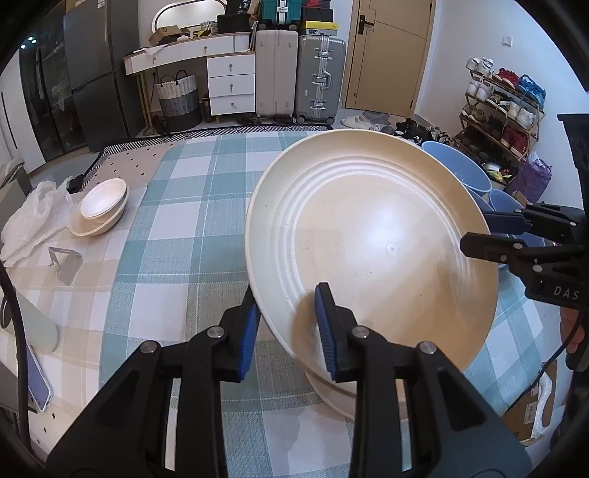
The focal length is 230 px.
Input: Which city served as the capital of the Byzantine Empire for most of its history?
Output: Constantinople
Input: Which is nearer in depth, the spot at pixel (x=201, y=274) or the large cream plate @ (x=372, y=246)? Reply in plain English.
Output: That's the large cream plate @ (x=372, y=246).
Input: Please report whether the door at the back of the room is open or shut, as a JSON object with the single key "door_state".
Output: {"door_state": "shut"}
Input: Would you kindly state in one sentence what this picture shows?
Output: A black two-jawed gripper is at a large cream dish above a table with a checked cloth, in a room with suitcases, a desk and a rack of shoes.
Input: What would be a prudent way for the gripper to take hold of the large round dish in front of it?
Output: Gently, by the rim
